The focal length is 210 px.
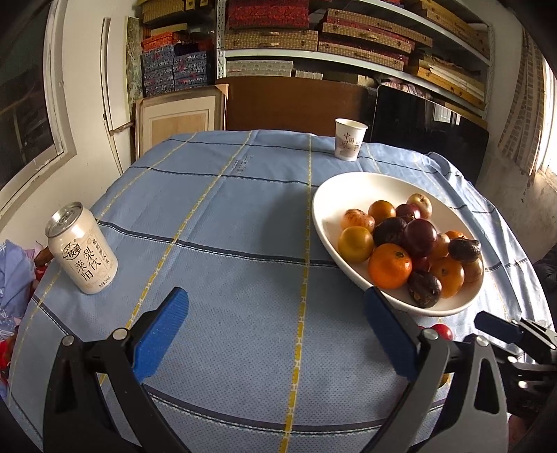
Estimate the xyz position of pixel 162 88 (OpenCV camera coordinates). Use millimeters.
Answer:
(-774, -967, 1078)

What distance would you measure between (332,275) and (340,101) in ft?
3.837

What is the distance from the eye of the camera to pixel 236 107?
1.099 meters

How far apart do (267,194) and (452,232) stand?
270mm

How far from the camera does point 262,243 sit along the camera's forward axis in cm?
24.4

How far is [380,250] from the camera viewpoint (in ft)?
0.600

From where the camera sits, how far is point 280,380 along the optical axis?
13.6 cm

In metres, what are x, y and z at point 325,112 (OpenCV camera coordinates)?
(0.286, -0.676, 1.076)

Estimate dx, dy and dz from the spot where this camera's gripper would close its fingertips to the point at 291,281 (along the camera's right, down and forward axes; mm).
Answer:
(16, 16, 77)

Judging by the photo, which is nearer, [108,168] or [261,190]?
[261,190]

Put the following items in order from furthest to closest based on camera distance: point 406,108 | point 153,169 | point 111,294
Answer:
point 406,108
point 153,169
point 111,294

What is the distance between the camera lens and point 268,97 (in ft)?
3.478

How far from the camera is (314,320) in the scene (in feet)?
0.578

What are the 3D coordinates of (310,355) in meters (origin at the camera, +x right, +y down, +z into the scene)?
(0.028, 0.103, 0.152)

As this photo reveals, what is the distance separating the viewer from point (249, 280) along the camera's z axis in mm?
206

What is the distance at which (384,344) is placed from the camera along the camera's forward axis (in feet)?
0.261

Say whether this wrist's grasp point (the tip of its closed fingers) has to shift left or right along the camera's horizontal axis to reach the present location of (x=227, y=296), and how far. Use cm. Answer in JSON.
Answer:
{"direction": "left", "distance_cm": 4.5}

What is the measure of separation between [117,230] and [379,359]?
0.347m

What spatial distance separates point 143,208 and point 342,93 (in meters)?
1.186

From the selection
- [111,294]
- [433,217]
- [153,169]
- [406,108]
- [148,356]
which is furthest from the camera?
[406,108]

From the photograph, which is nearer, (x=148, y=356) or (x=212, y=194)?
(x=148, y=356)

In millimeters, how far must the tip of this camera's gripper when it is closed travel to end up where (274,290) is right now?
73

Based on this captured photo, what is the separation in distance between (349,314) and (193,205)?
0.245m

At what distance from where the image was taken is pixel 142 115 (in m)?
1.056

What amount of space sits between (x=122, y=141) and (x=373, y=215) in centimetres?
151.9

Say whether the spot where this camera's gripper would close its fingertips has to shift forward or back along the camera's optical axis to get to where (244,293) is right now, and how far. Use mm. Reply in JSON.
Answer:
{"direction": "forward", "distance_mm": 64}

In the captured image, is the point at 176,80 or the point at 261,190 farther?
the point at 176,80
